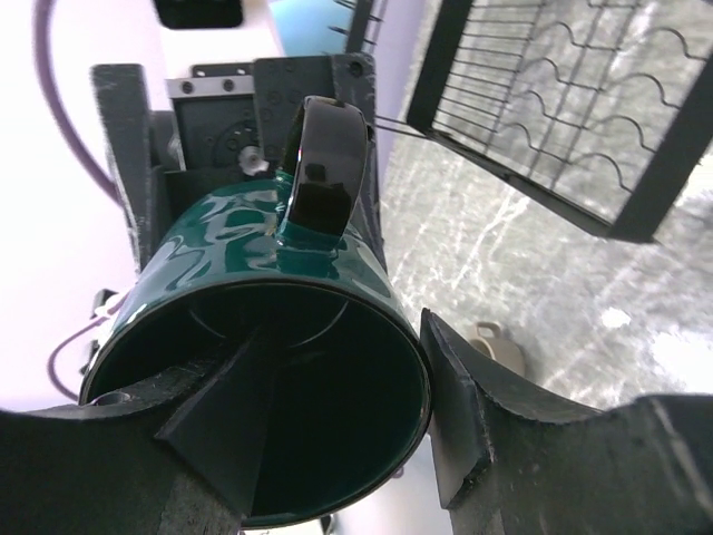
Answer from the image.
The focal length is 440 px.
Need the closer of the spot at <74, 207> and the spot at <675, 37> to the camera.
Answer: The spot at <675, 37>.
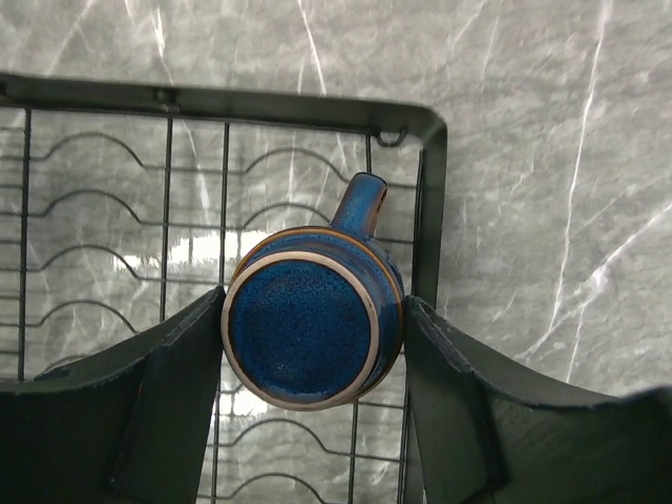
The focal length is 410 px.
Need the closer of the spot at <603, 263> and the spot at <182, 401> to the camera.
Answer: The spot at <182, 401>.
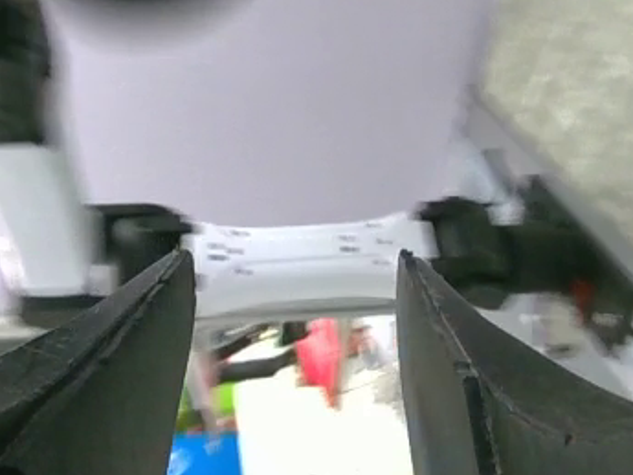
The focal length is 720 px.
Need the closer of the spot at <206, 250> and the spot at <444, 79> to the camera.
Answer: The spot at <206, 250>.
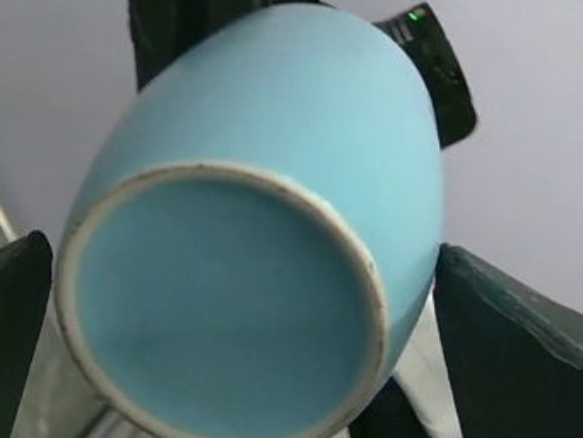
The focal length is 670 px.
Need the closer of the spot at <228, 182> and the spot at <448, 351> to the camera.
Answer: The spot at <228, 182>.
